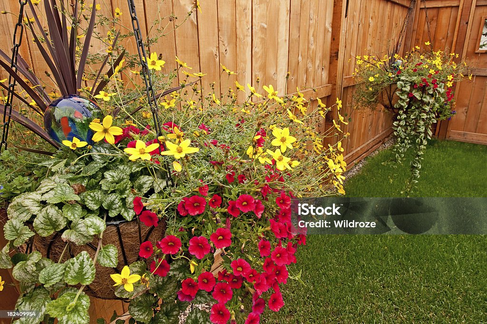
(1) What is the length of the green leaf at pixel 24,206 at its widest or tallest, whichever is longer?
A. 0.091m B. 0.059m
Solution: B
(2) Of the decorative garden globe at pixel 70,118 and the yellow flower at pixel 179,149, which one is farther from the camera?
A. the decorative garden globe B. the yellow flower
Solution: A
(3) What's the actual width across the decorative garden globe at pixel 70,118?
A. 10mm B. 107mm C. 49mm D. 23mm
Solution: B
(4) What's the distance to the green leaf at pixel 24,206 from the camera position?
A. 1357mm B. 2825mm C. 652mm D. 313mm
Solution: C
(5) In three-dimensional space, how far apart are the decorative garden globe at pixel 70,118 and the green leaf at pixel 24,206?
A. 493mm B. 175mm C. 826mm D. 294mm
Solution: B
